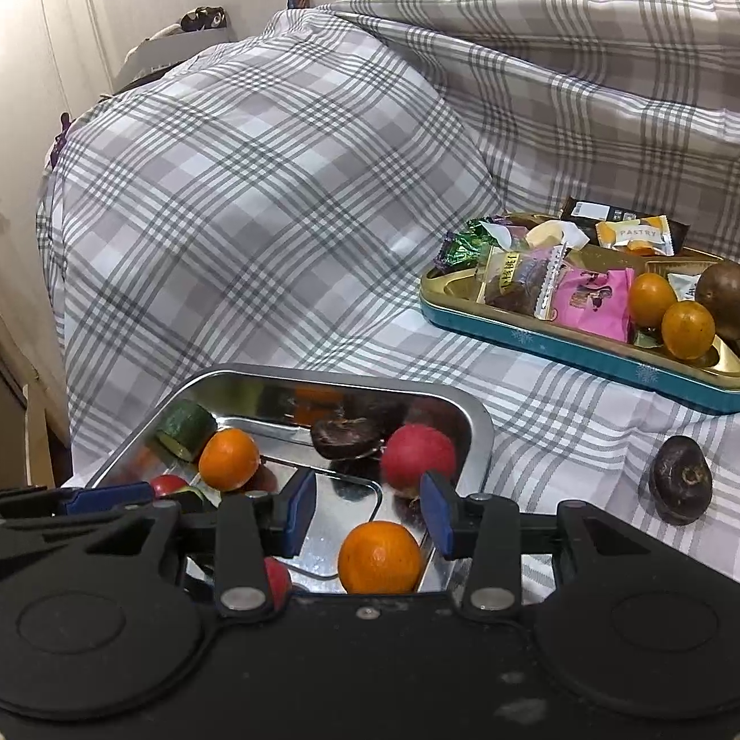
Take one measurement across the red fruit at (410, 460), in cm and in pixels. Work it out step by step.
Real size: about 4.2 cm
Opposite edges: (380, 475), (451, 441)
Size in pixels = sqrt((451 - 380)^2 + (475 - 441)^2) = 79 px
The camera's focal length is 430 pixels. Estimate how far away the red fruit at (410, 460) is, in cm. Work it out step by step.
Distance from the camera = focal length * real size / size in pixels = 430 * 4.2 / 79 = 22.9 cm
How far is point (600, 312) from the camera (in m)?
0.273
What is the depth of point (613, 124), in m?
0.300
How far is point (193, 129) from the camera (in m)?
0.348
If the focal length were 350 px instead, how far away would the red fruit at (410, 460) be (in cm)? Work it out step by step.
Distance from the camera = focal length * real size / size in pixels = 350 * 4.2 / 79 = 18.6 cm
